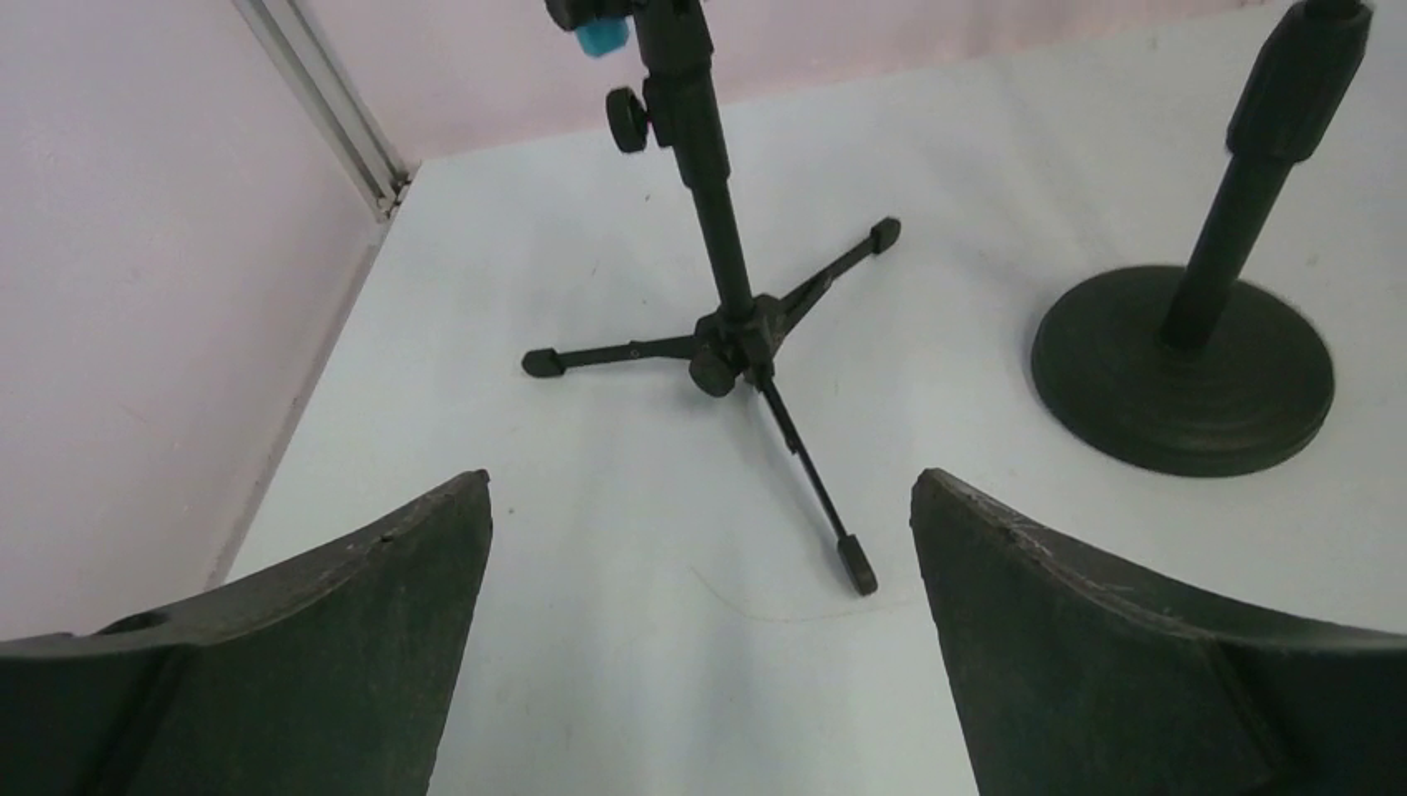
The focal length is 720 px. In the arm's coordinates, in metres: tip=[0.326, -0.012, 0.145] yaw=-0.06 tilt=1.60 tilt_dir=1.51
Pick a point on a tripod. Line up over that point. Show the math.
Tripod: pixel (730, 347)
Where the gripper would land: (788, 708)
Error right in the image ≈ -0.011 m
Error up in the image ≈ 0.144 m
Image right, in the arm's axes = (cos(yaw), sin(yaw)) = (cos(-0.06), sin(-0.06)) = (0.998, -0.060)
Image up, in the arm's axes = (-sin(yaw), cos(yaw)) = (0.060, 0.998)
Move = error right × image right + error up × image up = -0.011 × (0.998, -0.060) + 0.144 × (0.060, 0.998) = (-0.002, 0.144) m
Goal = tip + move = (0.326, -0.012) + (-0.002, 0.144) = (0.324, 0.132) m
Length of the move = √((-0.002)² + 0.144²) = 0.144 m
Lined up before moving (within 0.02 m)? 0.144 ≥ 0.02, so no
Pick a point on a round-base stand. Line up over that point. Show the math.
Round-base stand: pixel (1208, 413)
Where the gripper would land: (788, 708)
Error right in the image ≈ 0.173 m
Error up in the image ≈ 0.094 m
Image right, in the arm's axes = (cos(yaw), sin(yaw)) = (cos(-0.06), sin(-0.06)) = (0.998, -0.060)
Image up, in the arm's axes = (-sin(yaw), cos(yaw)) = (0.060, 0.998)
Move = error right × image right + error up × image up = 0.173 × (0.998, -0.060) + 0.094 × (0.060, 0.998) = (0.178, 0.083) m
Goal = tip + move = (0.326, -0.012) + (0.178, 0.083) = (0.504, 0.071) m
Length of the move = √(0.178² + 0.083²) = 0.196 m
Lined up before moving (within 0.02 m)? 0.196 ≥ 0.02, so no
